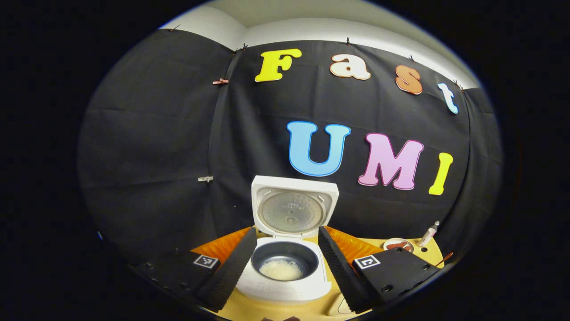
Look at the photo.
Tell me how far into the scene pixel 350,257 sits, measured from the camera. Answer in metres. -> 0.076
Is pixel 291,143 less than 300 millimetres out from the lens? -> No
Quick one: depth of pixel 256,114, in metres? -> 0.777
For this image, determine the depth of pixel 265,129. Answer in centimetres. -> 77.7
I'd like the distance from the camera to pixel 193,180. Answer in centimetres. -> 73.0
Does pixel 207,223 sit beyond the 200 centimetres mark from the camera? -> No
